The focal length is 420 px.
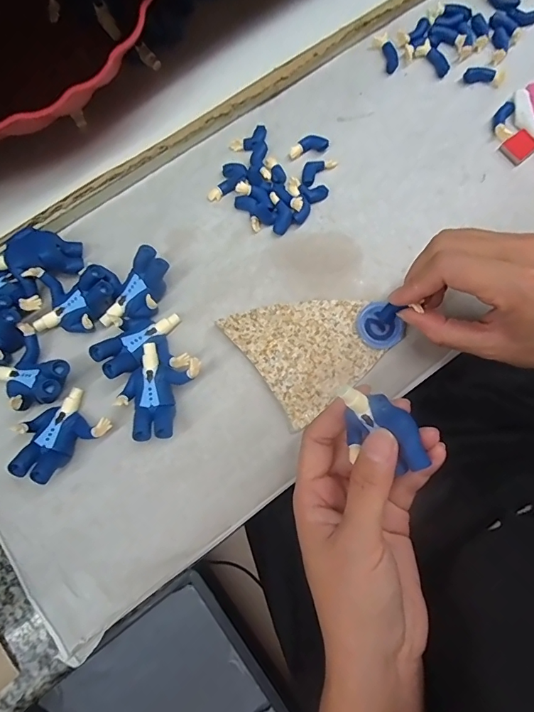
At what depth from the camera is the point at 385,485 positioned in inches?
7.63

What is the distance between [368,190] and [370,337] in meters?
0.11

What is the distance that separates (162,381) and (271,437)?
75mm

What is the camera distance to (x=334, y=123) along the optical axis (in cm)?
31.3

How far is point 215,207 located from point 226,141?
0.05m

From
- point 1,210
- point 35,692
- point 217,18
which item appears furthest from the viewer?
point 217,18

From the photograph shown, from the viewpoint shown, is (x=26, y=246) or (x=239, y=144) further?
(x=239, y=144)

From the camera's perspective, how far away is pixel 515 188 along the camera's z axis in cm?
30.0

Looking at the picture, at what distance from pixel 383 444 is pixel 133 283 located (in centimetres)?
18.0

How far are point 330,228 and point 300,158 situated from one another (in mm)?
58

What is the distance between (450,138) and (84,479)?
0.34 m

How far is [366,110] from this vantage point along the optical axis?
314mm

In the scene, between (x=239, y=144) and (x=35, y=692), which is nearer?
(x=35, y=692)

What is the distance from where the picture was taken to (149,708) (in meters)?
0.87

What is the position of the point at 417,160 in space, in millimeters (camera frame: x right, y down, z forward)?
(108, -140, 304)

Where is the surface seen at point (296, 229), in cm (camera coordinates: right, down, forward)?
(2.1, -8.8, 29.4)

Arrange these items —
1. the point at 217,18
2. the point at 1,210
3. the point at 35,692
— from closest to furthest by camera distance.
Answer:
the point at 35,692, the point at 1,210, the point at 217,18

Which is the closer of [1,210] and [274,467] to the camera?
[274,467]

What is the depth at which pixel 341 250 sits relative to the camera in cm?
29.1

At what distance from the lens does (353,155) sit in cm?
30.5

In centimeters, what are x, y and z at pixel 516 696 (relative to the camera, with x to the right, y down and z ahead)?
(9.8, 13.4, 16.6)

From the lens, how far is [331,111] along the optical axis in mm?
316

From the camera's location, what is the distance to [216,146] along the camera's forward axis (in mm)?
308
